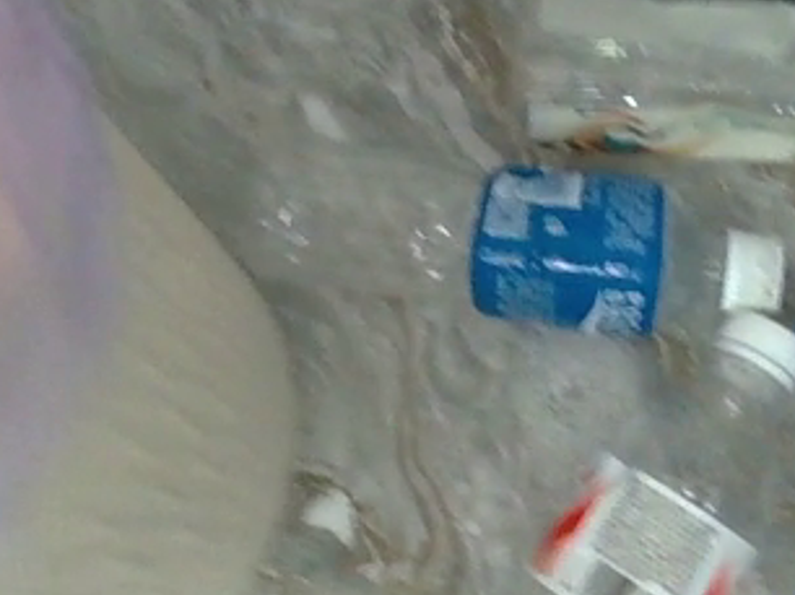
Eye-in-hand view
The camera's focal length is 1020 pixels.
If every pixel's x is replaced by the image width minus x, which side of the green-capped bottle at <757, 97> does the blue-labelled bottle at <570, 250> land on, left or right?
right
If the camera swivels sideways, in which direction, right or left, does the blue-labelled bottle at <570, 250> get centred before it is lost?
right
With a gradient filter shading the lower part of the frame, which of the green-capped bottle at <757, 97> or the blue-labelled bottle at <570, 250> receives heavier shading?
the blue-labelled bottle
